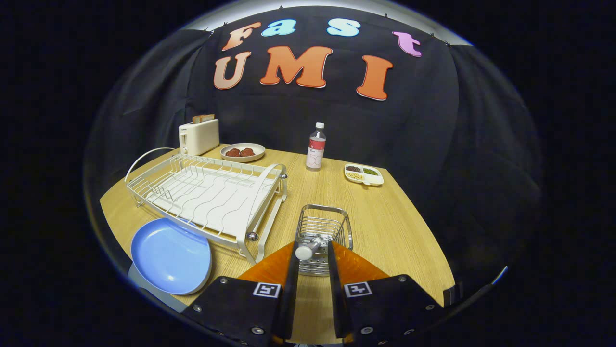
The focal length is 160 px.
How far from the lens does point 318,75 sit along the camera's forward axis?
593 millimetres

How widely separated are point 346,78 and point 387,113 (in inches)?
10.66

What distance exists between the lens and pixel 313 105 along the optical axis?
2.221 feet

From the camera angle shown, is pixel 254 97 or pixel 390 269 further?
pixel 254 97

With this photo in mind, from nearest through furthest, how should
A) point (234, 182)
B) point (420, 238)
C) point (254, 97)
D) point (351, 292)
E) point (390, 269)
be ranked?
point (351, 292), point (390, 269), point (420, 238), point (234, 182), point (254, 97)

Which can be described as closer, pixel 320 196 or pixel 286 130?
pixel 320 196

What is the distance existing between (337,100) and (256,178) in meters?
0.55

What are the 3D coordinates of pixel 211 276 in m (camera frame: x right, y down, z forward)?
(-0.150, 0.166, 0.152)

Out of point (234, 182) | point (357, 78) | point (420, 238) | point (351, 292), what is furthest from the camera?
point (357, 78)

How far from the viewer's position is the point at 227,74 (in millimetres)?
634

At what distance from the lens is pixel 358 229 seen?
0.31 m

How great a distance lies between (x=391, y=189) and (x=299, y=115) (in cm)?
56.3

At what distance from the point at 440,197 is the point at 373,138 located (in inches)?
21.62

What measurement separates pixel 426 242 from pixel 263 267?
364 mm

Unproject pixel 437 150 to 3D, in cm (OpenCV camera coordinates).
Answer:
(68.4, -18.6, 65.0)

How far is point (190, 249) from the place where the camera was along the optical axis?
17.7cm

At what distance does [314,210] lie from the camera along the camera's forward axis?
350 millimetres

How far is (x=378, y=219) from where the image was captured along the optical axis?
34.4 cm

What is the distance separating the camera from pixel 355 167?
0.61 metres

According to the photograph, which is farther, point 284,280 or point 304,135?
point 304,135

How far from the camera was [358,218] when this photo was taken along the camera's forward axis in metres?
0.34

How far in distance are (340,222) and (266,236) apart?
0.16m

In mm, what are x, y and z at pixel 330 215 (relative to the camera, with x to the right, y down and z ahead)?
(40, 91, 341)
